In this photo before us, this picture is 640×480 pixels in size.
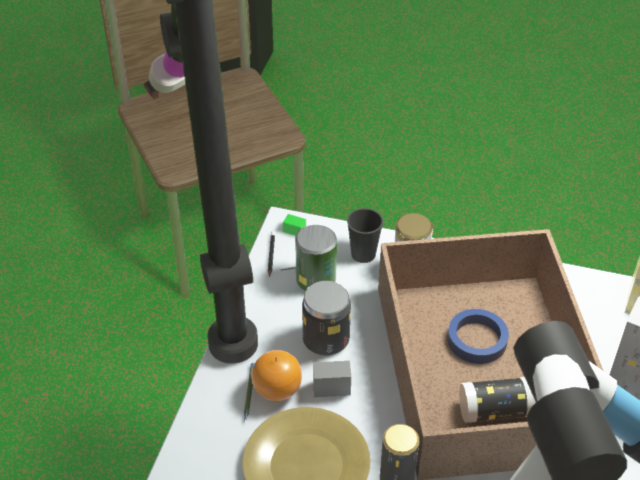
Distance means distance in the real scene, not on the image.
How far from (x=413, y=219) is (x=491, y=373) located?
0.303 meters

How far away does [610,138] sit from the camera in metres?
3.603

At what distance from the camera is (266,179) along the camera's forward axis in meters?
3.450

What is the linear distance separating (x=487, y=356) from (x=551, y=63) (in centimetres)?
243.1

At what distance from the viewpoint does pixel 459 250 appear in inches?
71.10

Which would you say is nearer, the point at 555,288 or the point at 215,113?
the point at 215,113

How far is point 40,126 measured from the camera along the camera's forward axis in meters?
3.646

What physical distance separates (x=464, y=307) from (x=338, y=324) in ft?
0.864

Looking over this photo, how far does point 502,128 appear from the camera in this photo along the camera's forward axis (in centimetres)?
364.2

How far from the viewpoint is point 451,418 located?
166.4 centimetres

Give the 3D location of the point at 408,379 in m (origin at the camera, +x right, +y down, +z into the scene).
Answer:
(0.138, 0.217, 1.597)

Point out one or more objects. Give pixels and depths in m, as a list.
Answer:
- jar (326, 318): 1.687 m

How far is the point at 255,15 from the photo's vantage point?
365.0 cm

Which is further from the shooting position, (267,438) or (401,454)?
(267,438)

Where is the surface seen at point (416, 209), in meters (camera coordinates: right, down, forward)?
(0.315, -0.100, 3.348)

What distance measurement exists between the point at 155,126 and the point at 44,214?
63.7 centimetres

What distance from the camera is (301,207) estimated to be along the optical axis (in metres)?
3.038

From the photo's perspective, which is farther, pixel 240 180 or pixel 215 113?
pixel 240 180
